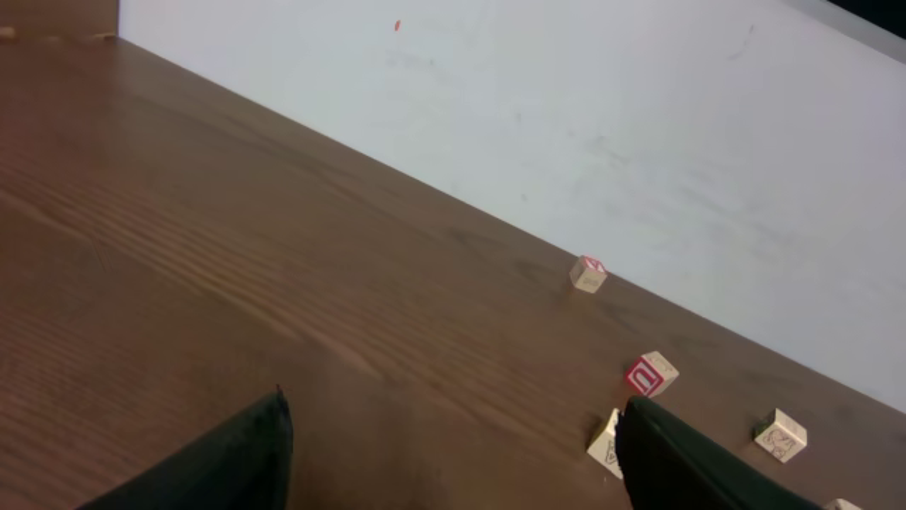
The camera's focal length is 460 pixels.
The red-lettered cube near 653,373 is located 372 mm from the end effector's fingertips.
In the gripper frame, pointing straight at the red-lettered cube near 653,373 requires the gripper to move down.
